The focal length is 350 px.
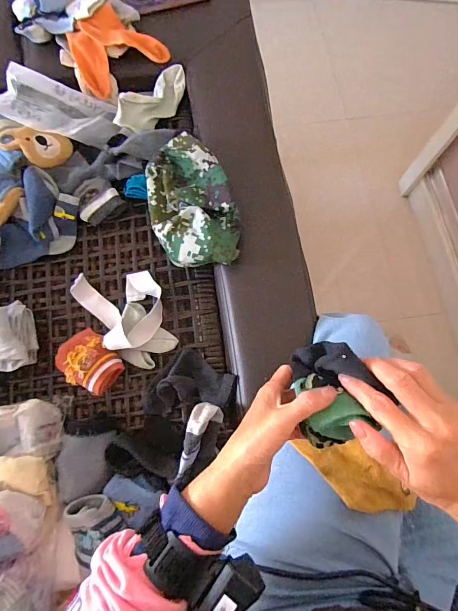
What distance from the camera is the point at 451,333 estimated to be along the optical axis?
1047 millimetres

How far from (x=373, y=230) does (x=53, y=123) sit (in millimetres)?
1097

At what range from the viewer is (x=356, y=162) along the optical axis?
1.284 metres

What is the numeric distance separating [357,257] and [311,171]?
38.7 cm

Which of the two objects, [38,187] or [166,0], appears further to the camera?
[166,0]

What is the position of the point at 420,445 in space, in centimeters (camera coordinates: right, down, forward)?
(13.7, 10.0, 24.6)

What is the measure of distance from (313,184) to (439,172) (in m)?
0.466

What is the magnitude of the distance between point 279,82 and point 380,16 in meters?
0.473

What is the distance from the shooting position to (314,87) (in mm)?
1334

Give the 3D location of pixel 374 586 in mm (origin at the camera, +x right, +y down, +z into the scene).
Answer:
(144, 279, 342)

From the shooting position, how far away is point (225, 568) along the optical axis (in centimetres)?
27.1

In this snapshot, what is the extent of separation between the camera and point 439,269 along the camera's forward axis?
3.518ft

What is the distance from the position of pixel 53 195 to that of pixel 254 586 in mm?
608

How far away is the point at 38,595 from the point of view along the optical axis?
0.416 meters

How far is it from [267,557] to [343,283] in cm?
119.7

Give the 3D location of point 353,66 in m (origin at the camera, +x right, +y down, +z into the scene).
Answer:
(0.487, -0.934, 1.337)

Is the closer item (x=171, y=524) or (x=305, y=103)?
(x=171, y=524)

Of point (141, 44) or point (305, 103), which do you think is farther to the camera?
point (305, 103)

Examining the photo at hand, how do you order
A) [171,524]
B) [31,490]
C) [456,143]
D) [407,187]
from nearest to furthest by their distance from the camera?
1. [171,524]
2. [31,490]
3. [456,143]
4. [407,187]

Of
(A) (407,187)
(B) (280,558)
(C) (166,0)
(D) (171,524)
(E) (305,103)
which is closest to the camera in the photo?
(D) (171,524)

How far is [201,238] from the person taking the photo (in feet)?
1.694

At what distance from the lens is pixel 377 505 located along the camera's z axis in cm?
37.0

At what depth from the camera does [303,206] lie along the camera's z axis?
1.425 meters
